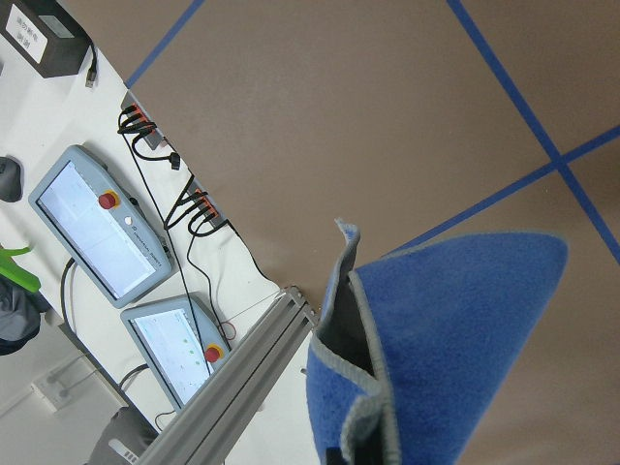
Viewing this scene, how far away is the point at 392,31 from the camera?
47.9 cm

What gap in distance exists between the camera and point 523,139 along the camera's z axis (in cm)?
47.2

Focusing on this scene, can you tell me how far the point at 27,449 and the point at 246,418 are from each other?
2001mm

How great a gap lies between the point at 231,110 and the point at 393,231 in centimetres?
26.3

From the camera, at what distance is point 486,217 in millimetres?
518

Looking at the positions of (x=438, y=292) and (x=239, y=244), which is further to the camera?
(x=239, y=244)

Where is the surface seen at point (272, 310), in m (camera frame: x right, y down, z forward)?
(-0.052, 0.107, 0.602)

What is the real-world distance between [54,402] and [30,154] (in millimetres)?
1632

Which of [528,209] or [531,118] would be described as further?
[528,209]

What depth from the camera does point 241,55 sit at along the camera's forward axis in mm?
554

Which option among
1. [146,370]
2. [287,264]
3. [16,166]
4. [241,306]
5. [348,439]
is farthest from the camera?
[146,370]

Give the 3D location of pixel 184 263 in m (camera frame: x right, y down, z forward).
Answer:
(-0.245, 0.062, 0.867)

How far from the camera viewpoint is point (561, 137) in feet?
1.503

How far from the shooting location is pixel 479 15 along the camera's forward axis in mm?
444

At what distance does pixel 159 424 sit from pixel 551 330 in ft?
3.167

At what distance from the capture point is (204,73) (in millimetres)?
582

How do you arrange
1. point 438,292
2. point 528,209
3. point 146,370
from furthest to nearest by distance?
1. point 146,370
2. point 528,209
3. point 438,292

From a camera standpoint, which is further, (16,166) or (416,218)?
(16,166)

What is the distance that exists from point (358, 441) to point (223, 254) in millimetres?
710

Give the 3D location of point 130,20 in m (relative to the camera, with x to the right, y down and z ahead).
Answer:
(-0.240, -0.279, 0.592)

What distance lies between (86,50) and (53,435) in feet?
6.375

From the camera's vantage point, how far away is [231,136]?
602mm

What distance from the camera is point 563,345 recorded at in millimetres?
543
